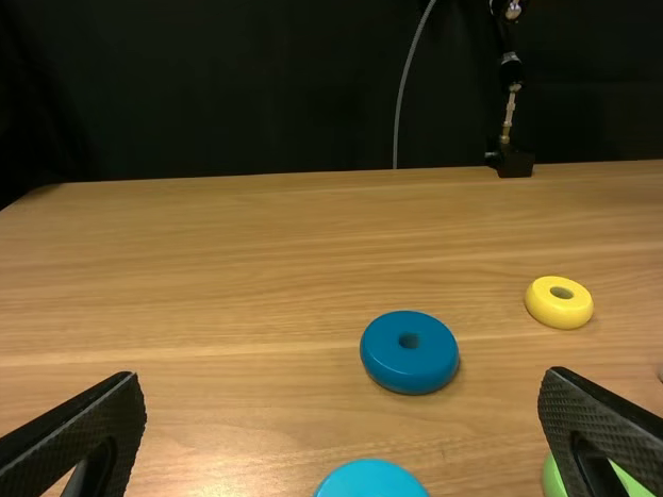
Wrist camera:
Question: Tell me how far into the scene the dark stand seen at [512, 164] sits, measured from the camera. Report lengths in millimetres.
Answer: 564 millimetres

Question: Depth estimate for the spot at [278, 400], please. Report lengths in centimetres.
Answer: 27.0 centimetres

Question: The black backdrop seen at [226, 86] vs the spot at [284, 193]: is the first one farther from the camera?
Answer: yes

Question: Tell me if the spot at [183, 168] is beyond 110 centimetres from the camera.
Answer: no

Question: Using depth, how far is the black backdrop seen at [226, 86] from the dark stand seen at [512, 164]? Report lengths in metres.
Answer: 0.434 metres

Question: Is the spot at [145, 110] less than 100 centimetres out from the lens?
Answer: yes

